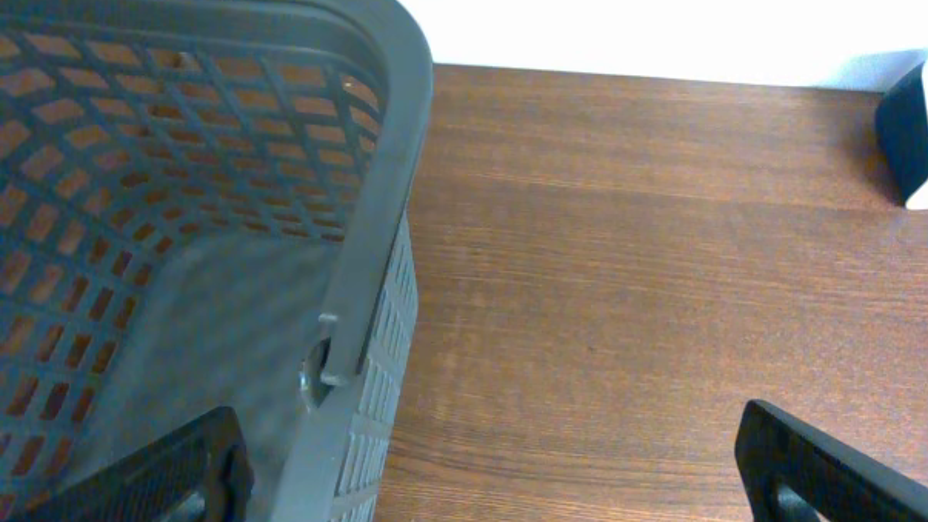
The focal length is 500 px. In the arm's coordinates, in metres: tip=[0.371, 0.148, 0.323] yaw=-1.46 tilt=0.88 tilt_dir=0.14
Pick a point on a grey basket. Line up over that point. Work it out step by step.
Grey basket: pixel (217, 102)
Going straight down, the gripper lands at: (508, 468)
Gap right in the image: about -0.169 m
Gap up in the image: about 0.194 m
Image right, in the arm's axes = (cos(yaw), sin(yaw)) = (cos(-1.46), sin(-1.46)) = (0.111, -0.994)
Image up, in the arm's axes = (-sin(yaw), cos(yaw)) = (0.994, 0.111)
Move = gap right * image right + gap up * image up = -0.169 * (0.111, -0.994) + 0.194 * (0.994, 0.111) = (0.174, 0.190) m
Goal = tip + move = (0.371, 0.148) + (0.174, 0.190) = (0.545, 0.338) m
Length of the move = sqrt(0.174^2 + 0.190^2) = 0.258 m
Lined up before the move (within 0.02 m)? 0.258 >= 0.02, so no
